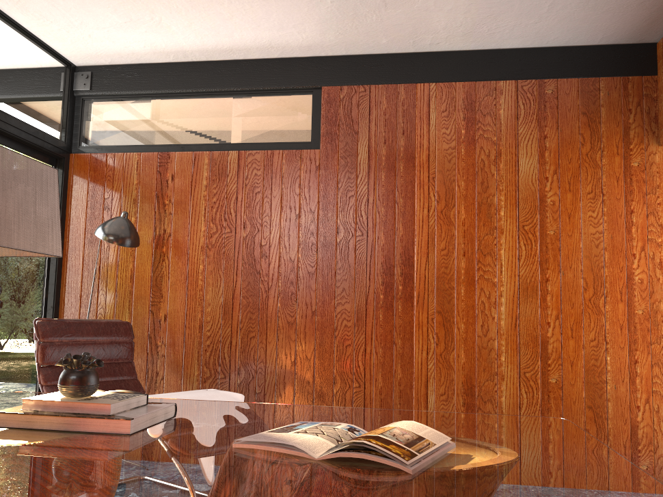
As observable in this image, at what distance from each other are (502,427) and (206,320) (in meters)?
2.44

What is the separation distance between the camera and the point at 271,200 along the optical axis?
380 centimetres

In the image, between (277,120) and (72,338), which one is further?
(277,120)

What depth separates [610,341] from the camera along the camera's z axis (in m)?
3.43

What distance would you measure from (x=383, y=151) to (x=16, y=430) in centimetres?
272

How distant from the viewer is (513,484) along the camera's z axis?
3.62 ft

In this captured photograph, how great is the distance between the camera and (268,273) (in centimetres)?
375

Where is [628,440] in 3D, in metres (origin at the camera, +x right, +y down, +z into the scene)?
(1.64, 1.06, 3.36)

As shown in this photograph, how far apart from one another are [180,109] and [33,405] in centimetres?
281

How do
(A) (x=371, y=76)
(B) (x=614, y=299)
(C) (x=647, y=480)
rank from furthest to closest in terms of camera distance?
(A) (x=371, y=76) > (B) (x=614, y=299) > (C) (x=647, y=480)

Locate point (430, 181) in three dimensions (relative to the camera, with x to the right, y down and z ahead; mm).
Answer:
(597, -405, 3678)

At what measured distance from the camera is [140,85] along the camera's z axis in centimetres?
402

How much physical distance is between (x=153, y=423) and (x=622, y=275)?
9.37ft

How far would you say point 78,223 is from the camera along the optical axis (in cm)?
397

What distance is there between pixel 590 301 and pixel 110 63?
11.1 ft

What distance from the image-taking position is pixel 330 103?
3.82m

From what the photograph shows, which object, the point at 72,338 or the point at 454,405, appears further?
the point at 454,405

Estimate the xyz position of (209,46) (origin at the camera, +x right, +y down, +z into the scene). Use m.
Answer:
(-0.76, -1.25, 3.77)

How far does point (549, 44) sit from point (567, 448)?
2.89 meters

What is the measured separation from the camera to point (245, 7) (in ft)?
10.7

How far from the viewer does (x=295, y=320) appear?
3.69m

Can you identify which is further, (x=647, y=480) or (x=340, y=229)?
(x=340, y=229)

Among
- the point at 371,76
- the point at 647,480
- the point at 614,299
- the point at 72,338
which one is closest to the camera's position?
the point at 647,480
